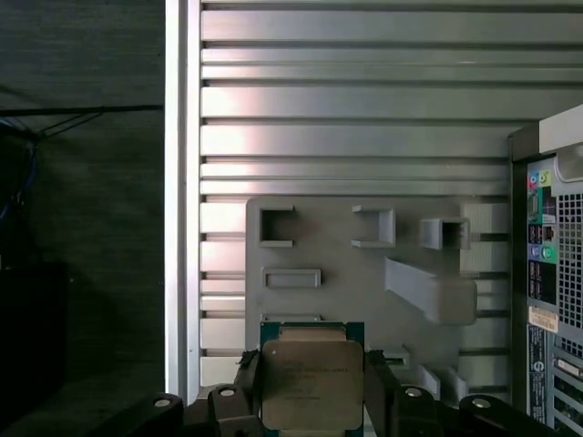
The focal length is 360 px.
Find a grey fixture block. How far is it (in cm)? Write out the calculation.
Pixel: (446, 299)
Edges: (424, 313), (434, 274)
Span in the image = √((434 - 424)² + (313 - 274)²) = 40 px
Physical span ≈ 2.7 cm
Depth = focal length · physical span / span in the image = 360 · 2.7 / 40 = 24.3 cm
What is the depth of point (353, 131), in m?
0.372
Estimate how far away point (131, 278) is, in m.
1.201
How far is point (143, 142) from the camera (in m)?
1.214
